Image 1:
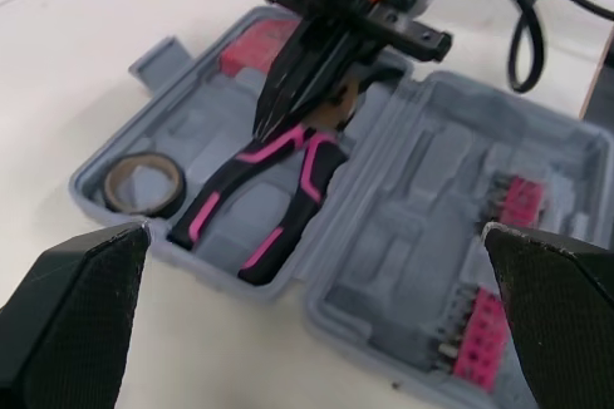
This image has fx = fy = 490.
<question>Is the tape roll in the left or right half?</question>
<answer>left</answer>
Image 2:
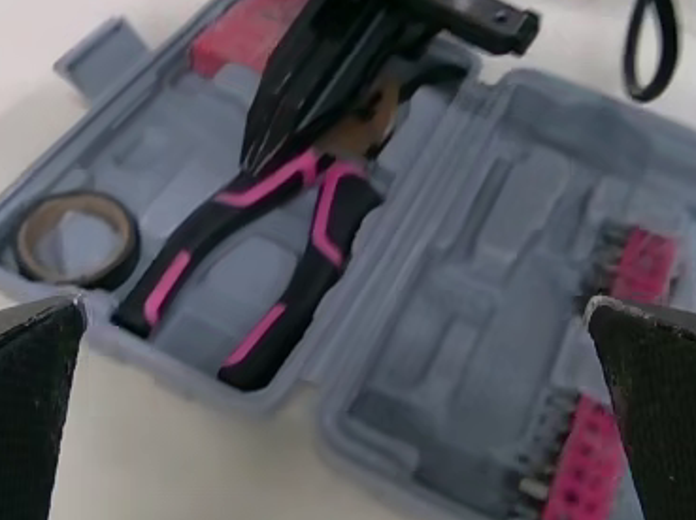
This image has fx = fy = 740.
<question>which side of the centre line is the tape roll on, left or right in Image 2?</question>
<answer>left</answer>
